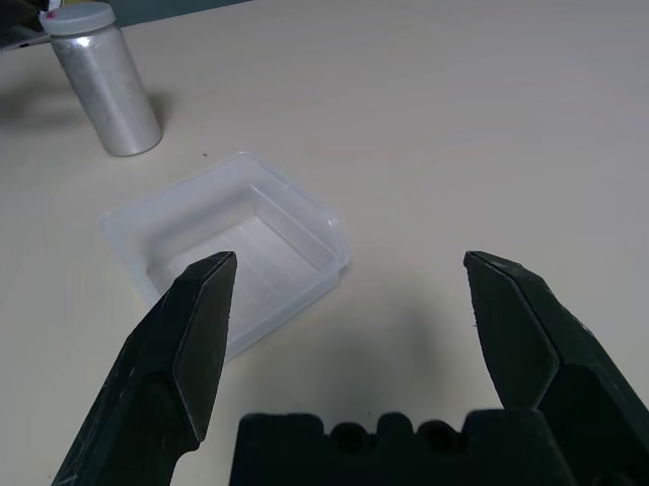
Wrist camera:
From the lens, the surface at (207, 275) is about 4.0 in away.
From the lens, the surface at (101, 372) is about 8.1 in away.
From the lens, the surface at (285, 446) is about 2.2 in away.
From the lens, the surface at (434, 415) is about 7.1 in away.
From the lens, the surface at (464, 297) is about 8.8 in away.
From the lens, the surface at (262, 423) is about 2.4 in away.
